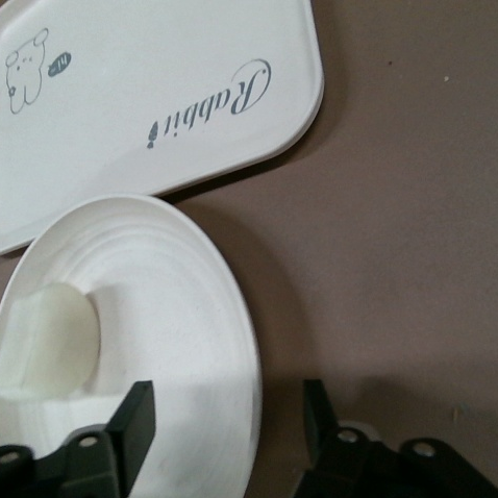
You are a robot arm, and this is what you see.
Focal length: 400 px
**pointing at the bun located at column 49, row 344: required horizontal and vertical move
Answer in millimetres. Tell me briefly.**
Just 96 mm left and 6 mm up.

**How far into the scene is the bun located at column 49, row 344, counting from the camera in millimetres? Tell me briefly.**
It's about 209 mm away.

